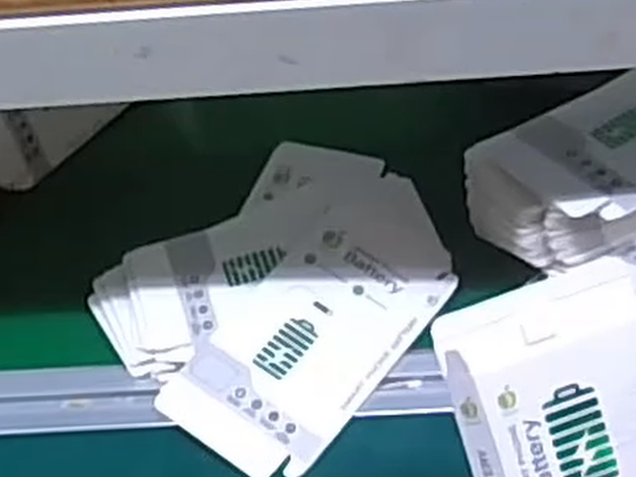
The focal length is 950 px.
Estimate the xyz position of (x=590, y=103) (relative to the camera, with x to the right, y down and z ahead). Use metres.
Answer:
(0.150, -0.074, 0.519)

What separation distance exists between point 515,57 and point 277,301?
20.9 centimetres

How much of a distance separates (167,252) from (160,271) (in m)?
0.01

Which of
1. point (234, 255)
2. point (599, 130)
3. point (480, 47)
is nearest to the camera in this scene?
point (480, 47)

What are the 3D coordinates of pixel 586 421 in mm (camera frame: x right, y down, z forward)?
(95, 64, 325)

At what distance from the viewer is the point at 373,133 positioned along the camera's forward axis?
1.977 feet

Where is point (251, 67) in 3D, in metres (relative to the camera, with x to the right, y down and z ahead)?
(-0.026, -0.068, 0.385)

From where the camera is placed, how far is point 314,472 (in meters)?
0.47

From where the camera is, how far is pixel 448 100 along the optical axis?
56.3cm

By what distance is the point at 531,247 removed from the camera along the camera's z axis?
1.596 ft

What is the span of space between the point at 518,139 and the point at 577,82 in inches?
2.29

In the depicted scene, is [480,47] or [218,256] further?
[218,256]

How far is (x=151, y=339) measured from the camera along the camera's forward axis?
521 millimetres

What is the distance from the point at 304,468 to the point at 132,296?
0.15 meters

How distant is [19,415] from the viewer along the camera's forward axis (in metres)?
0.52

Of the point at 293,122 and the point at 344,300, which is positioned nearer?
the point at 344,300

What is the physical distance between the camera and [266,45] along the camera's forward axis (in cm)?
38.0

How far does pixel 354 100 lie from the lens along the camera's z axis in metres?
0.60

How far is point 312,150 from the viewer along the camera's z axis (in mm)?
639

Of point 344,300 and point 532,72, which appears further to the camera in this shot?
point 344,300

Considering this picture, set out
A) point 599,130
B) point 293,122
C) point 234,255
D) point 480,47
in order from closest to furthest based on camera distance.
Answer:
point 480,47
point 599,130
point 234,255
point 293,122

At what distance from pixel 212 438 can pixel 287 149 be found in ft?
0.76

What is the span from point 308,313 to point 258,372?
0.04 metres
